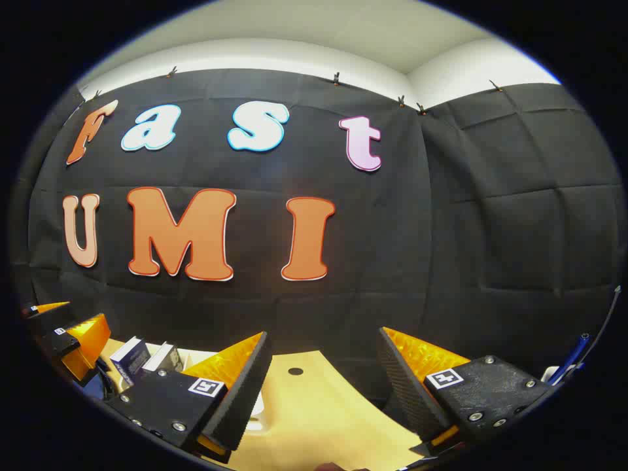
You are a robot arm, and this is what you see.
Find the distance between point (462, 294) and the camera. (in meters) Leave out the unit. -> 0.59
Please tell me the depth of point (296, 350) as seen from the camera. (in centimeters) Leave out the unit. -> 68
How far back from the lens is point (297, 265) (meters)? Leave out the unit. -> 0.64
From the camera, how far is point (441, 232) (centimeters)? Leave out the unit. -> 70
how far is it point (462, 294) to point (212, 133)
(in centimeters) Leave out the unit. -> 104
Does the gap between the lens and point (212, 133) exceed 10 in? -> yes
